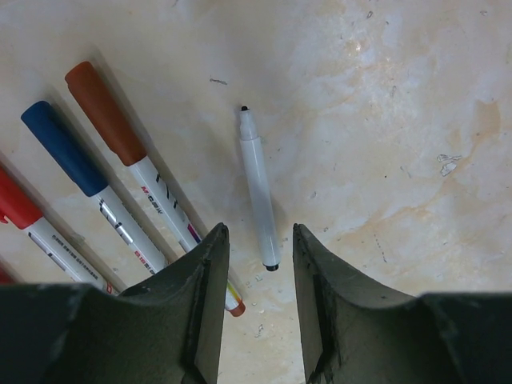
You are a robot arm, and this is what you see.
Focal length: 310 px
(1) Reading the camera's view from left to right, is the gripper reached before the red pen cap at (18, 208)?
Solution: no
(2) Moving sideways, through which edge could the red pen cap at (18, 208) leave the frame after the shorter trip: left or right?
Solution: left
